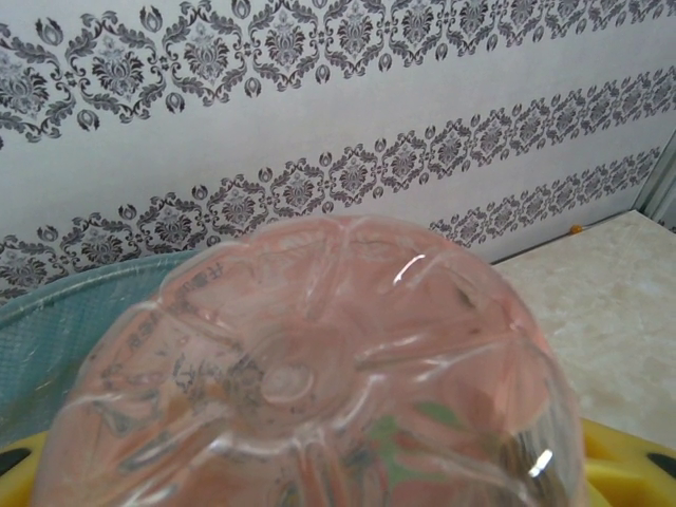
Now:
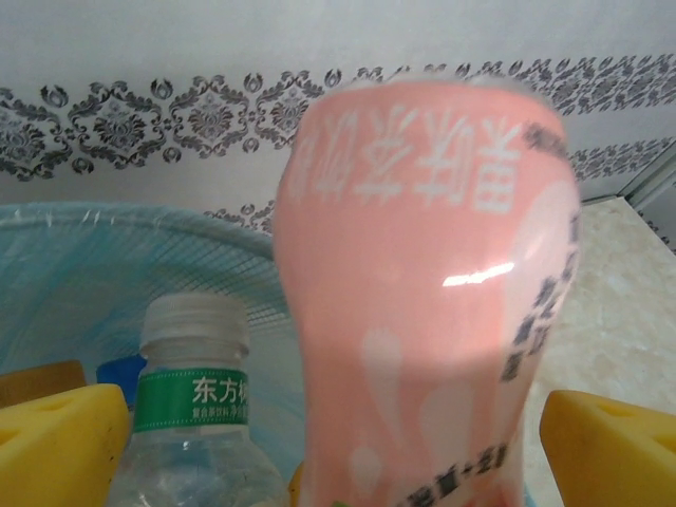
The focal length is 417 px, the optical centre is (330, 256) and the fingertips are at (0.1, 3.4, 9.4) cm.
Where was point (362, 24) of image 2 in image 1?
[338, 116]
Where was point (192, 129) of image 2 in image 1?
[225, 218]
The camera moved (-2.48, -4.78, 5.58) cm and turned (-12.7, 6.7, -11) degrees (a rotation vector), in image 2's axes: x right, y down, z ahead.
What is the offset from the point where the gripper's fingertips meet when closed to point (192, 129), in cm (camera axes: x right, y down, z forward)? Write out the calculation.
In image 1: (225, 218)
Lens distortion: small
Without the rotation = (225, 218) rotated by (12.7, -6.7, 11) degrees = (184, 92)
Shift in y = 92 − 129 = -37 px
Pixels from centre = 92 − 256 = -164 px
Depth = (focal length × move down − pixels from centre × move ahead) / shift = (417 × (-4.78) − (-164) × 5.58) / (-37) = (-1993.26 − (-915.12)) / (-37) = -1078.14 / (-37) = 29.1 cm
Right of the camera = (x − centre x) × depth / focal length = (192 − 330) × 29.1 / 417 = -9.6 cm
Down from the camera = (y − centre y) × depth / focal length = (129 − 256) × 29.1 / 417 = -8.9 cm
Offset = (right, down, depth) − fingertips = (-9.6, -8.9, 29.1) − (0.1, 3.4, 9.4) = (-9.7, -12.3, 19.7) cm
Would the fingertips close on that exact spot? no
